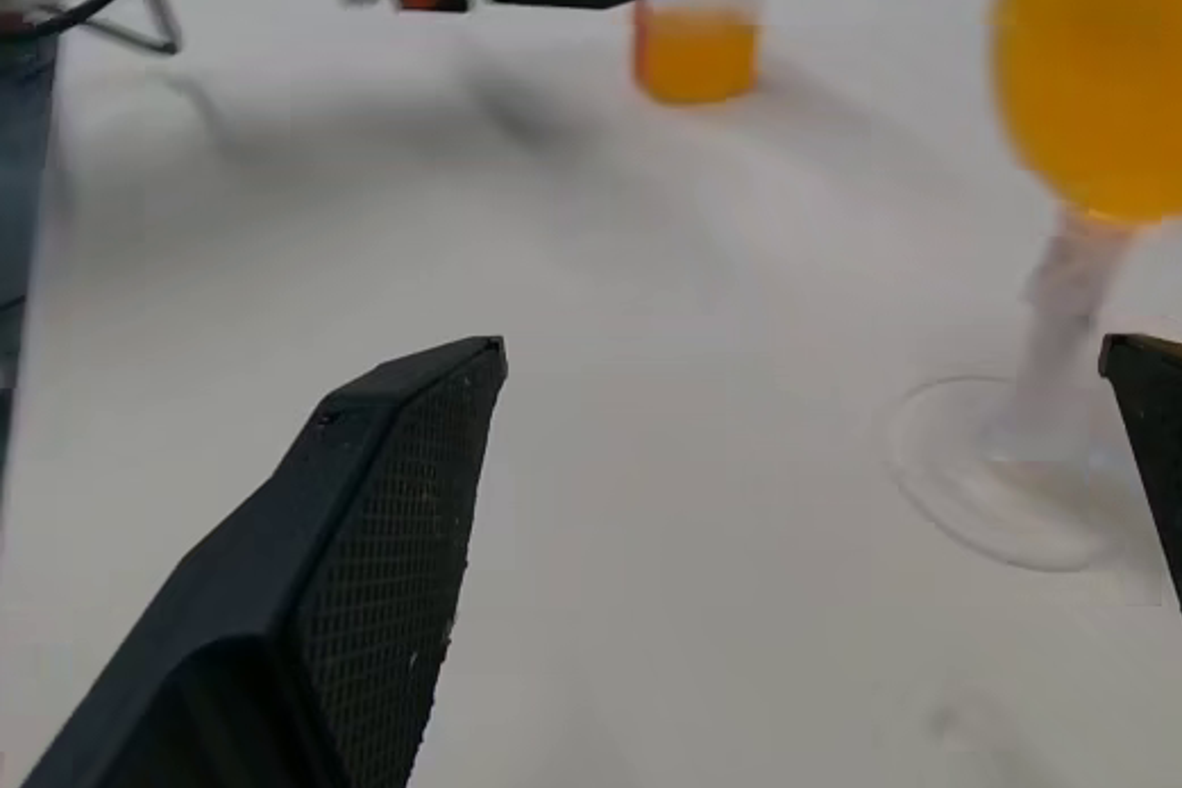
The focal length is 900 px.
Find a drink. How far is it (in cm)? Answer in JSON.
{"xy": [697, 51], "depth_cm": 41.1}
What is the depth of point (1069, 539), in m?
0.23
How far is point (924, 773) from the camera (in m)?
0.17
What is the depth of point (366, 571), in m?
0.07
